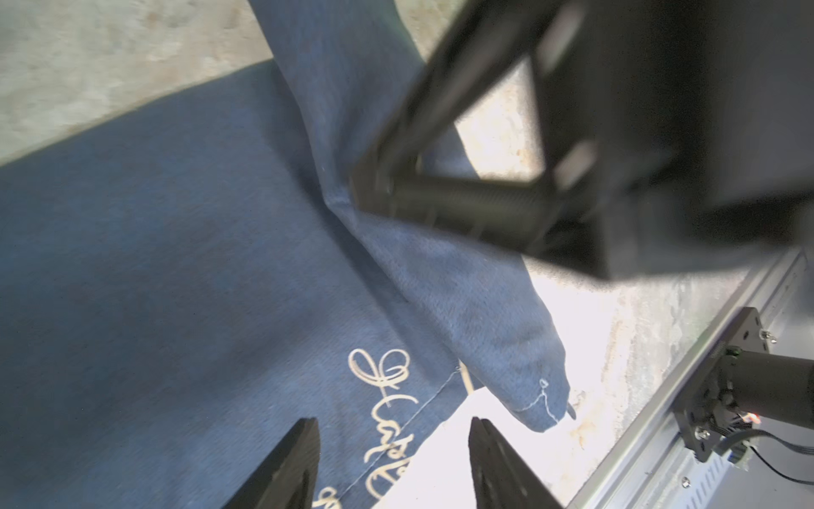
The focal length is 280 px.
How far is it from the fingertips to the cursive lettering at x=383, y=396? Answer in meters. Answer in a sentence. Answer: The cursive lettering at x=383, y=396 is 0.084 meters away.
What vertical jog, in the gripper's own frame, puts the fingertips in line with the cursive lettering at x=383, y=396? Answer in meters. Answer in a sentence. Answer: You'd move 0.060 meters down.
